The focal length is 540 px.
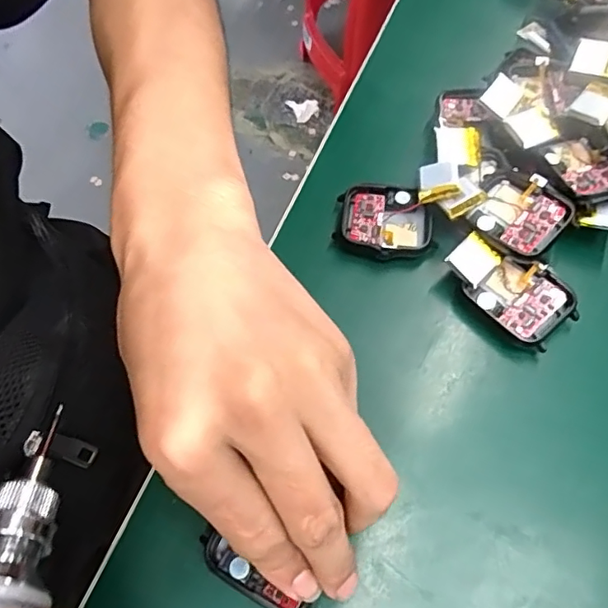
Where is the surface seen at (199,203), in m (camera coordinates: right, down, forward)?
(-0.038, -0.037, 0.195)

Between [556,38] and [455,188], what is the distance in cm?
12.3

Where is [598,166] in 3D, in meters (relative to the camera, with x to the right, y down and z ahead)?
(0.137, -0.064, 0.250)

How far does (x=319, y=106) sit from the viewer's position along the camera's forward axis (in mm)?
1189

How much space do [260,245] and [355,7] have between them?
94.7cm

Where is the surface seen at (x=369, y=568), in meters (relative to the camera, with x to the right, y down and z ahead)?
(0.025, 0.099, 0.201)

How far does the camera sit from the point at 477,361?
0.234 meters

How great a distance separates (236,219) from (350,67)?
999 mm

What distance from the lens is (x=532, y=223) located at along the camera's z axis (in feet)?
0.789

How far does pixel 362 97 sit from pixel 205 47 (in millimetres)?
94

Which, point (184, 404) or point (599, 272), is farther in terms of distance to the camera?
point (599, 272)

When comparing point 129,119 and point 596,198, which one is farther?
point 596,198

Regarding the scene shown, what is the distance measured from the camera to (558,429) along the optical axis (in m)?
0.220

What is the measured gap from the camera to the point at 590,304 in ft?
0.812

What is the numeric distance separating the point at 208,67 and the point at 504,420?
0.201 m

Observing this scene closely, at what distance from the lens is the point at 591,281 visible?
252 millimetres

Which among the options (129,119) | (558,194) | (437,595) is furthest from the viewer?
(558,194)

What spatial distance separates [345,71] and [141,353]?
106.2 cm

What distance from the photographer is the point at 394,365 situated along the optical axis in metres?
0.236

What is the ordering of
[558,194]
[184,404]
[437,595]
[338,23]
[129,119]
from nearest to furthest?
[184,404] → [437,595] → [129,119] → [558,194] → [338,23]

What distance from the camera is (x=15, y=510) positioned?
170mm

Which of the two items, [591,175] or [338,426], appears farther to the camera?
[591,175]

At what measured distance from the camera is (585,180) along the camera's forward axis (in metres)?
0.247
